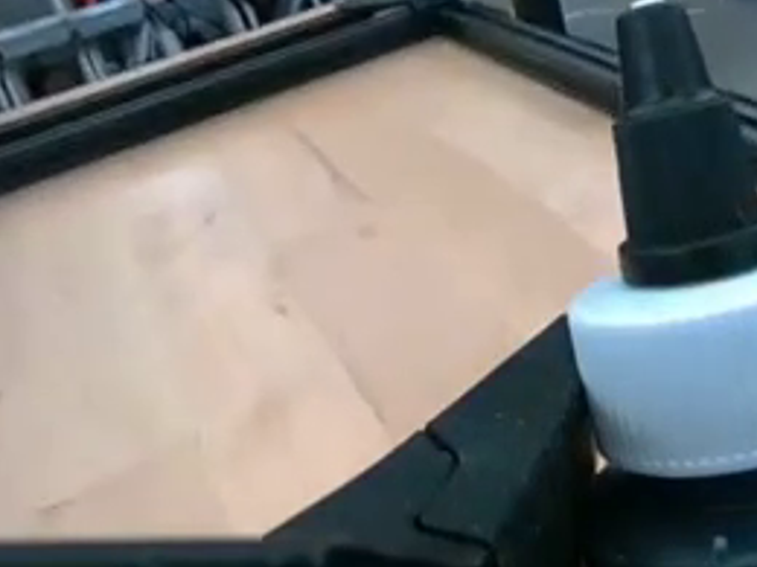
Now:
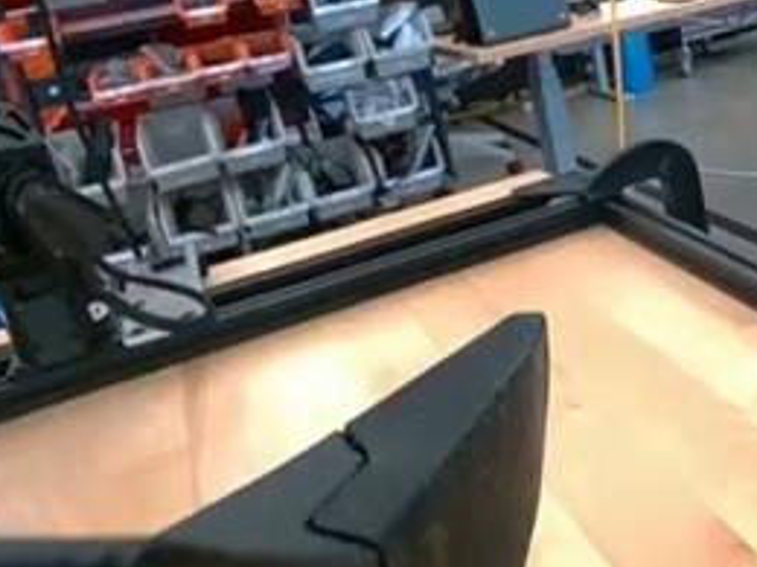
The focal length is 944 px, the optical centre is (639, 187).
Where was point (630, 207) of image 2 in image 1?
[468, 13]
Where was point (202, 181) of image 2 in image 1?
[53, 46]
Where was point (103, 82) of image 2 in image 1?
out of view
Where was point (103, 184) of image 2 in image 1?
out of view
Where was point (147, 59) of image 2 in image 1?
out of view
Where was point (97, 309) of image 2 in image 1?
out of view
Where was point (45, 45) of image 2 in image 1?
out of view
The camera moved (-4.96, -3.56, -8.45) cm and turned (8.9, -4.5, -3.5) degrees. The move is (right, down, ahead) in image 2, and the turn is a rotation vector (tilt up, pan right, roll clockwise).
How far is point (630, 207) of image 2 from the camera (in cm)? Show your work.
In image 1: (468, 13)
Lens distortion: small
Corrected for the turn = (468, 13) rotated by (-8.9, 4.5, 3.5) degrees = (552, 155)
Parallax in x = 552 - 630 = -78 px
Pixels from centre = 552 - 639 = -87 px
Depth = (focal length * move right - pixels from centre * move ahead) / parallax = (944 * (-4.96) - (-87) * (-8.45)) / (-78) = (-4682.24 - 735.15) / (-78) = -5417.39 / (-78) = 69.5 cm
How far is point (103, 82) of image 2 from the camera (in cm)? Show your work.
In image 1: out of view, so can't triangulate
Depth ≈ 200.3 cm
